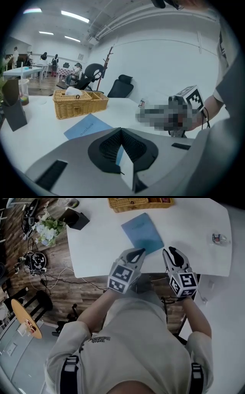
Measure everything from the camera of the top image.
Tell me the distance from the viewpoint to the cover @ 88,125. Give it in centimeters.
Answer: about 20.2cm
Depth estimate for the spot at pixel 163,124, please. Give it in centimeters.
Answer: about 11.6cm
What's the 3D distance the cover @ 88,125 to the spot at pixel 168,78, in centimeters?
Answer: about 110.3cm
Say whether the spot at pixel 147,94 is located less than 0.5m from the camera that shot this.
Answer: no
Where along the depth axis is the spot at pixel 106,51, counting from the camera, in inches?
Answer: about 80.2in
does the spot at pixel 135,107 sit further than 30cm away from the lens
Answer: yes
